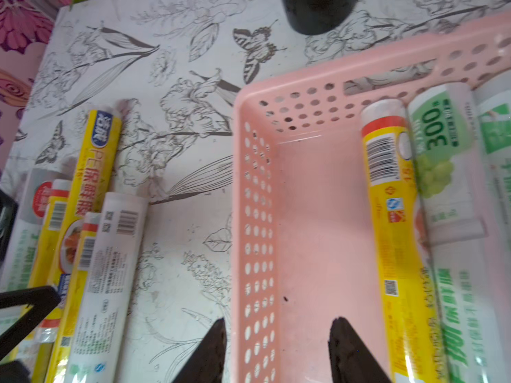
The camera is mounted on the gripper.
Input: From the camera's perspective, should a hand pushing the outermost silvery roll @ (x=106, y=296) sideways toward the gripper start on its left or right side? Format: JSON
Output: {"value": "left"}
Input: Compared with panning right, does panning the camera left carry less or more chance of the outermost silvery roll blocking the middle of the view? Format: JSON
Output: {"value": "more"}
